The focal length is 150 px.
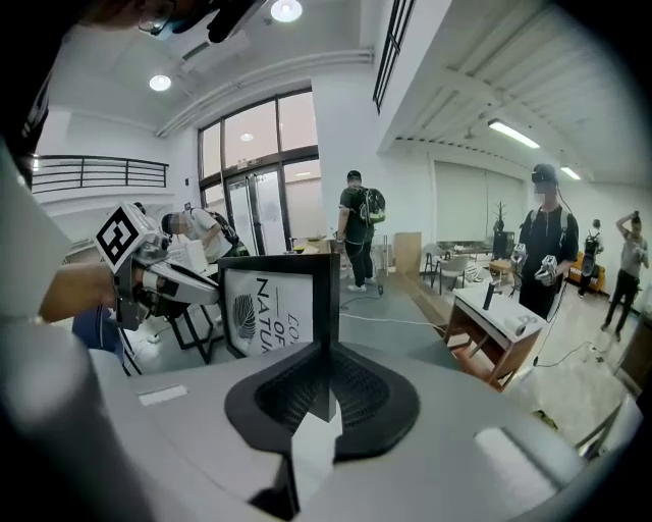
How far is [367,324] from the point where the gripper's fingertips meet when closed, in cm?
153.0

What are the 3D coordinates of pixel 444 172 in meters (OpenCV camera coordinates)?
(2.621, -2.019, 2.586)

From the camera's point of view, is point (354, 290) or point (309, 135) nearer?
point (354, 290)

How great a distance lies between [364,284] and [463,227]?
9.672 ft

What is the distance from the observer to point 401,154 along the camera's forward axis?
2547 mm

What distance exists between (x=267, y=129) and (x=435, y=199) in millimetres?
4147

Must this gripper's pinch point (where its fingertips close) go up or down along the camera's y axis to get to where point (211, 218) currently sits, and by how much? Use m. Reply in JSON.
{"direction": "up", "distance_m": 0.512}

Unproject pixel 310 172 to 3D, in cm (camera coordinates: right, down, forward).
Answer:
(-33.8, -204.9, 313.1)

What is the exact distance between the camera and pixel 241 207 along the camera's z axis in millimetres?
3469

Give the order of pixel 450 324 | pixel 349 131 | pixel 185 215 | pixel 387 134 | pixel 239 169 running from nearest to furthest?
1. pixel 450 324
2. pixel 185 215
3. pixel 387 134
4. pixel 349 131
5. pixel 239 169

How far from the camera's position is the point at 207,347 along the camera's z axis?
1.180 metres

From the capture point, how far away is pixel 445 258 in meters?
2.744

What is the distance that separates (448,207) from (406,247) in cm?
140.6

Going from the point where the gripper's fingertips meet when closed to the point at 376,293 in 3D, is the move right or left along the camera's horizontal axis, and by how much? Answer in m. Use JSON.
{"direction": "right", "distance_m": 0.734}

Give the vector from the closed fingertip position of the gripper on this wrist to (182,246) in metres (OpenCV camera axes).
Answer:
(-1.047, -0.190, 0.789)

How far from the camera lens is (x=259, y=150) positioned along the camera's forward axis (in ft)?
9.917

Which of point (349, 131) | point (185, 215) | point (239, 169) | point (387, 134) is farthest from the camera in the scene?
point (239, 169)

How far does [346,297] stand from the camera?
210.2cm

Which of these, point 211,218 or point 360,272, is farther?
point 360,272

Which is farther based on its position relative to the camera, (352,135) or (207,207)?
(207,207)

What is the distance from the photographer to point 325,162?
2.806m

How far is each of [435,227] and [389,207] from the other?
1.136m

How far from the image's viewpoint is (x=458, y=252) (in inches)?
102.61

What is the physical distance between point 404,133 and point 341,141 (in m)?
1.231

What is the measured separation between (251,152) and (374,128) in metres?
2.863

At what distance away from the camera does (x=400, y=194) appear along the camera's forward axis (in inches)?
109.79

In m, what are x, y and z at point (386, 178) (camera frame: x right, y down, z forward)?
(1.227, -1.719, 2.738)
